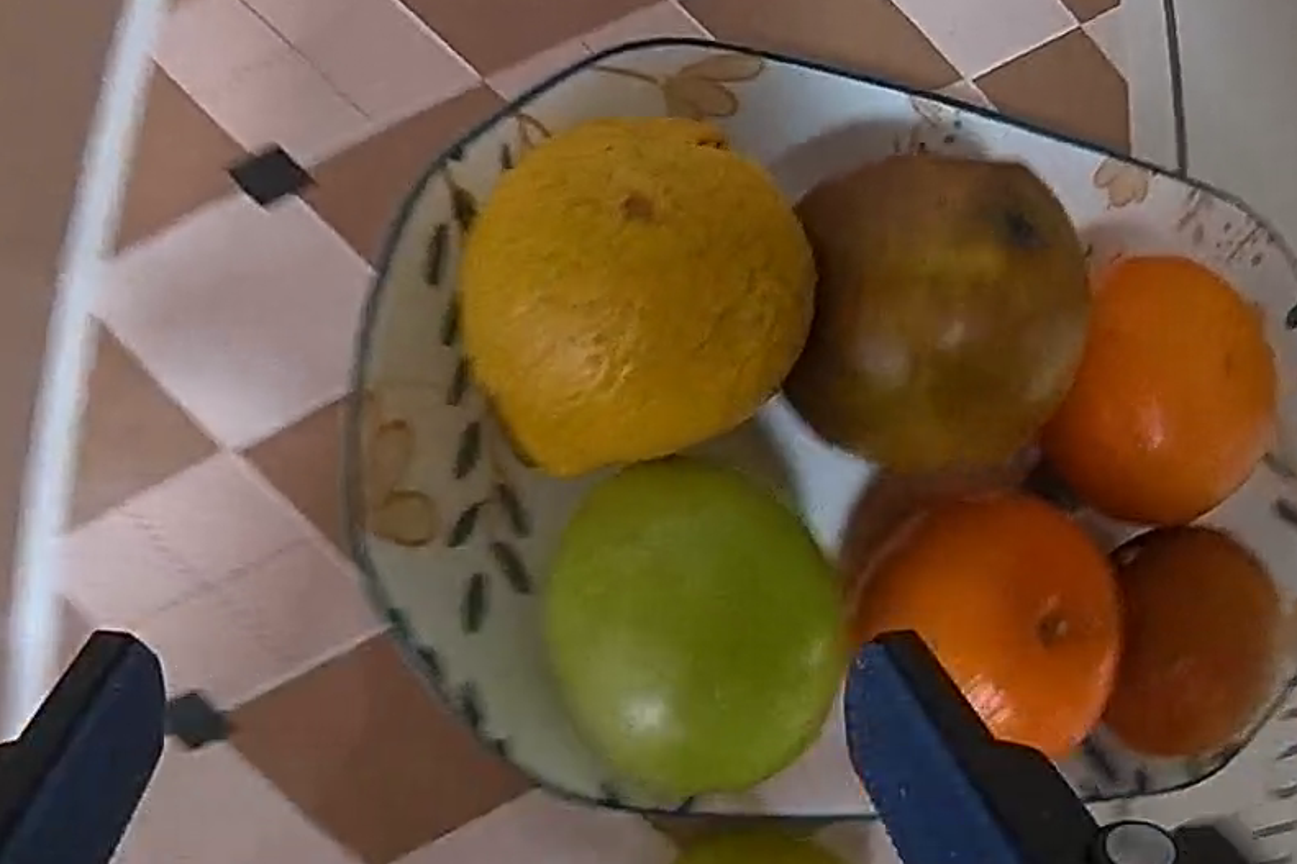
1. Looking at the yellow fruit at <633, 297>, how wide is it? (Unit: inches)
It's about 2.3 inches across.
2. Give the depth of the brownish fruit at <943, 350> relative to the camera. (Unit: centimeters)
It's about 15.8 centimeters away.
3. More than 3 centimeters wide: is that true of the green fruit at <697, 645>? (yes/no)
yes
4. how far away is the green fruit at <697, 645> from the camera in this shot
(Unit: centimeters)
Looks like 15.8 centimeters.
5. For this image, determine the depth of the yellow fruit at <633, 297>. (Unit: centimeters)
Estimated at 15.1 centimeters.
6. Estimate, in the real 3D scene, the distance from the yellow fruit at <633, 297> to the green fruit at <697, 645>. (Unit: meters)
Close to 0.058 meters.
